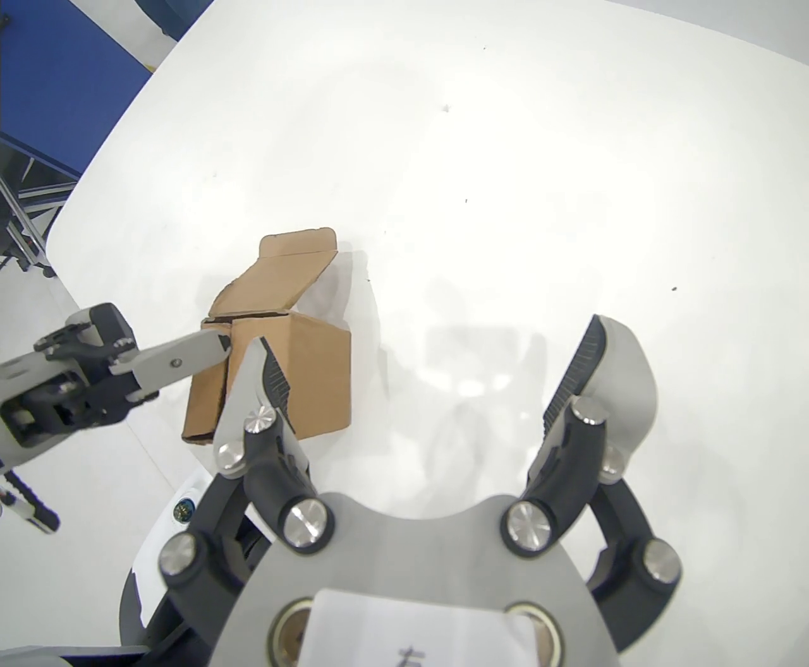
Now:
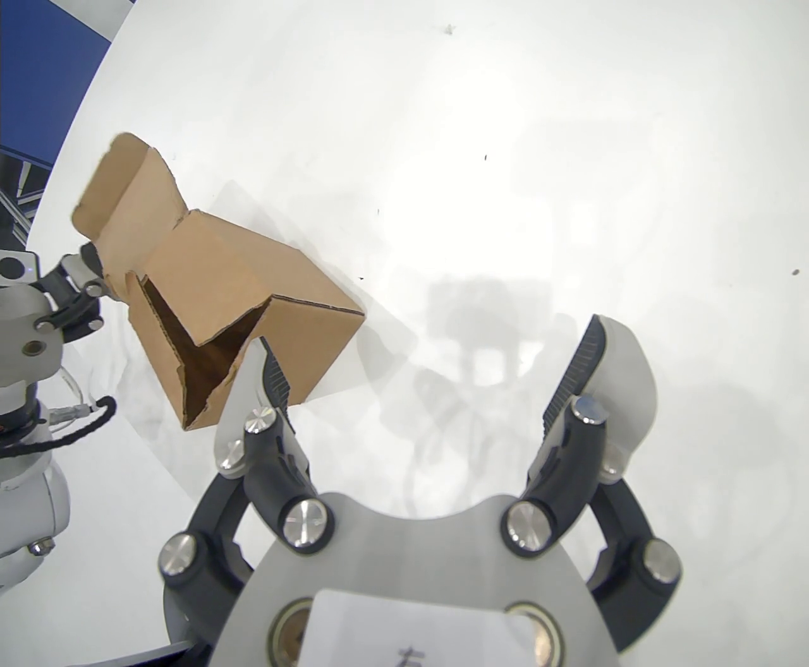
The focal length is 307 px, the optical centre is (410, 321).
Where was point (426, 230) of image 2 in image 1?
[422, 269]
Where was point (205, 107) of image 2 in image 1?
[238, 155]
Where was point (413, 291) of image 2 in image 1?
[410, 315]
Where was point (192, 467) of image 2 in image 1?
hidden
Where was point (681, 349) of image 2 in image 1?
hidden
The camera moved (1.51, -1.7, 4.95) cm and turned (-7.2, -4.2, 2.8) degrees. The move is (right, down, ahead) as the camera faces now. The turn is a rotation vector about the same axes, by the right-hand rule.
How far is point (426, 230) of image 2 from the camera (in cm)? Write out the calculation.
Same point in image 1: (422, 269)
Lens distortion: small
Corrected for the turn = (422, 269) rotated by (7.2, 4.2, -2.8) degrees = (442, 227)
Shift in x = 442 − 426 = 16 px
Pixels from centre = 442 − 410 = 32 px
Depth = (focal length × move right − pixels from centre × move ahead) / shift = (307 × 1.51 − 32 × 4.95) / 16 = (463.57 − 158.4) / 16 = 305.17 / 16 = 19.1 cm
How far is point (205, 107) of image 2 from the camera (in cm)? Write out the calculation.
Same point in image 1: (238, 155)
Lens distortion: too large to triangulate
Depth ≈ 28.1 cm
